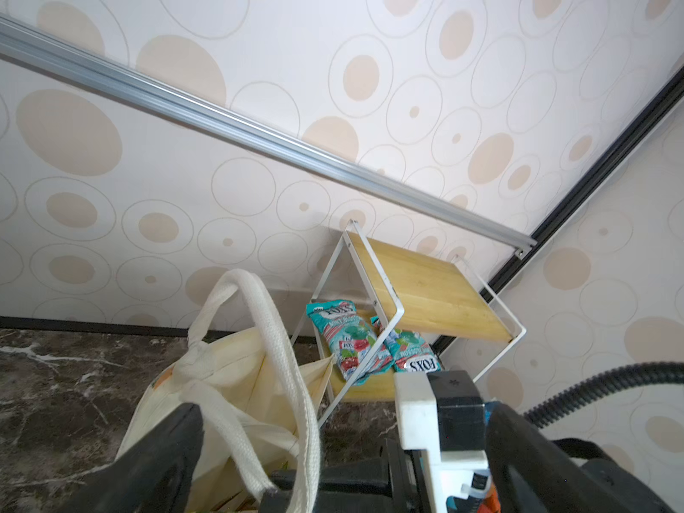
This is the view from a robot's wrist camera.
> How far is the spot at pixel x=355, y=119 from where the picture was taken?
Somewhere near 47.3 cm.
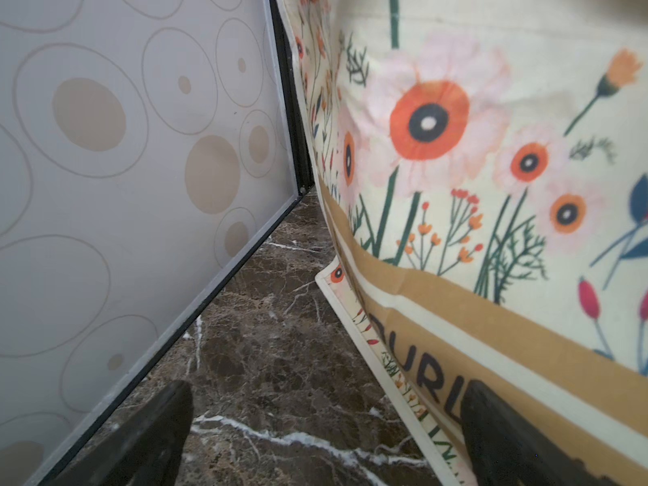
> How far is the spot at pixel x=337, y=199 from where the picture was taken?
Somewhere near 17.7 cm.
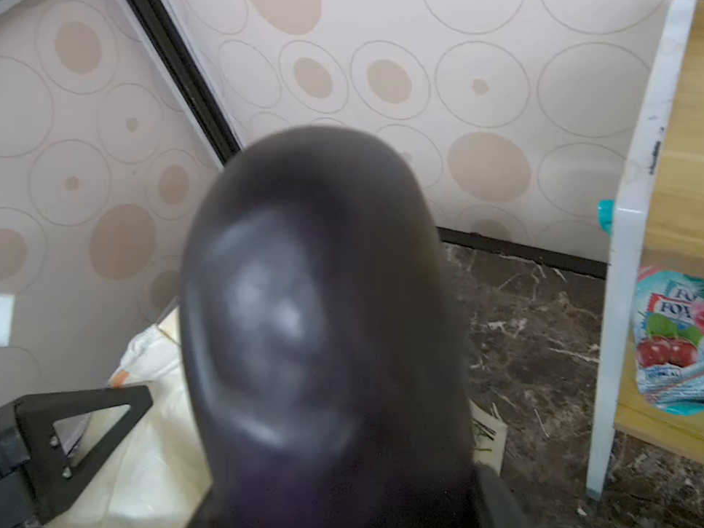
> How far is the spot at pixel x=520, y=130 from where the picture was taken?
Somewhere near 53.3 cm.
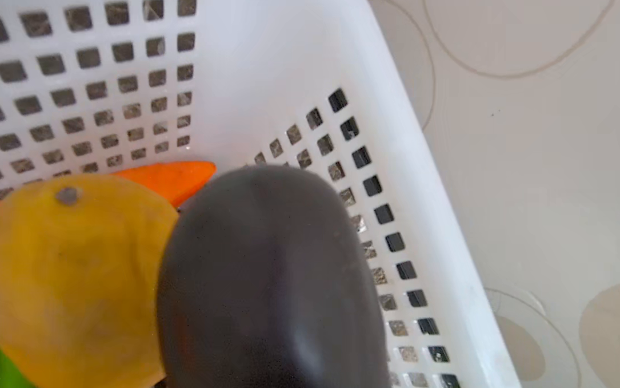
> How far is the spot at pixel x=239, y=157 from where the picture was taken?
Somewhere near 19.4 cm.
